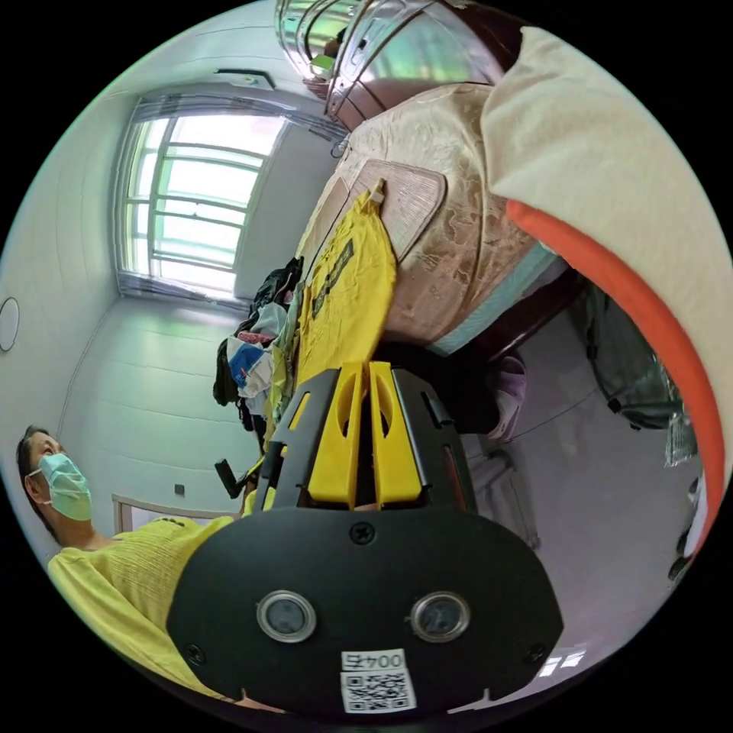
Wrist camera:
[request] I'm wondering how far the spot at pixel (222, 326) is from the spot at pixel (177, 375). Measure in feet.
[reply] 3.8
[request] I'm wondering how far the spot at pixel (233, 449) is from the spot at pixel (474, 285). Measure in feet.
[reply] 10.2
[request] I'm wondering how far the spot at pixel (532, 330) is from the spot at pixel (298, 288). Measure in feet.
[reply] 4.4
[request] Depth-wise, how much farther is the spot at pixel (222, 326) than the spot at pixel (474, 285) in feet?
[reply] 9.1
[request] Has the spot at pixel (476, 405) got more than 0.83 ft of space between it and the camera? (yes/no)
[reply] yes
